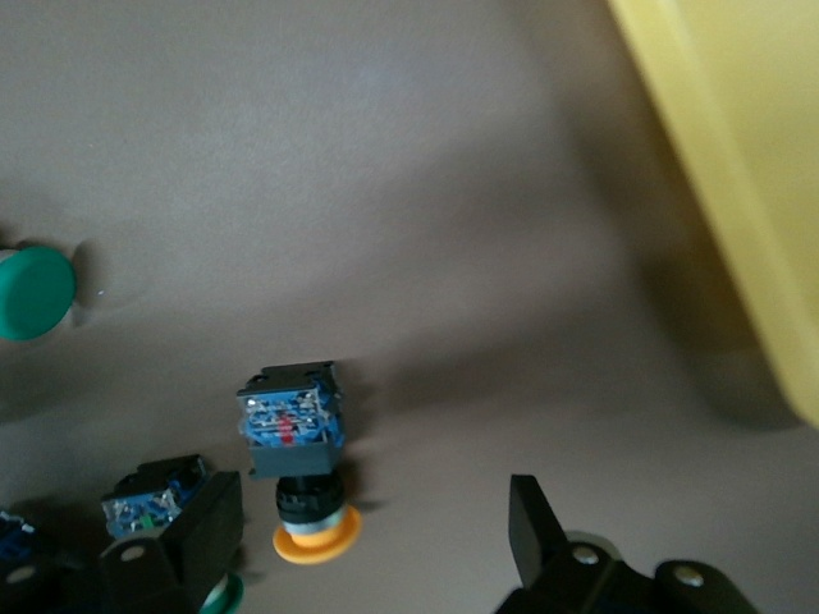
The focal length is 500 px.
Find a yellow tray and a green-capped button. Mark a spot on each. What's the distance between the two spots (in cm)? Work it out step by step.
Yellow tray: pixel (730, 67), depth: about 17.2 cm
Green-capped button: pixel (39, 284), depth: about 19.9 cm
Offset across the image: about 27.3 cm
Depth offset = 19.9 - 17.2 = 2.7 cm
Total distance = sqrt(offset across the image^2 + depth offset^2) = sqrt(27.3^2 + 2.7^2) = 27.4 cm
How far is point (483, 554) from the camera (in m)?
0.243
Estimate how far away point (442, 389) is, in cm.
21.9
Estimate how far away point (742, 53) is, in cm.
17.0
